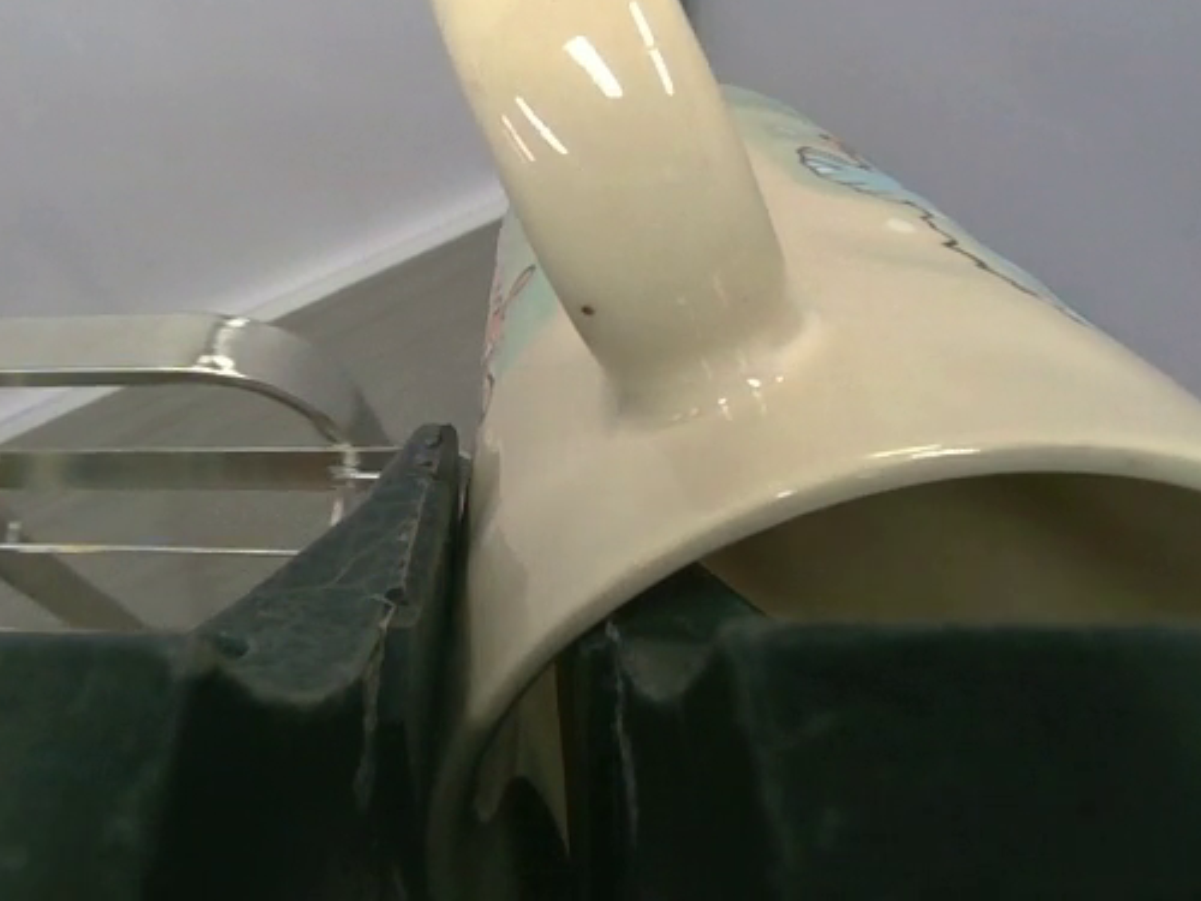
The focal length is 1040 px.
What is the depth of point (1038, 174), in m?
0.494
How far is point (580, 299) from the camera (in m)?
0.082
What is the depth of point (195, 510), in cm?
36.8
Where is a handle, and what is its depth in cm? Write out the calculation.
Location: (577, 54)
Opposite edges: (498, 165), (713, 73)
Size in pixels = √((713 − 498)² + (165 − 73)²) = 234 px
Physical size ≈ 1.8 cm
Distance from the camera = focal length × physical size ÷ size in pixels = 1040 × 1.8 ÷ 234 = 8.0 cm
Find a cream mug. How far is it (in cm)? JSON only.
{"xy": [810, 407], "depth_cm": 8.1}
